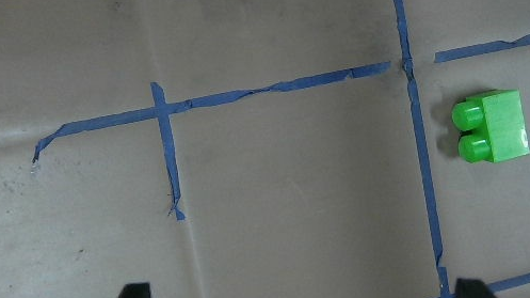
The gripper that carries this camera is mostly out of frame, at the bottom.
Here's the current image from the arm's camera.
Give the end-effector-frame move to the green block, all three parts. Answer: Shift 19.6 centimeters to the right, 1.9 centimeters up and 30.3 centimeters forward.
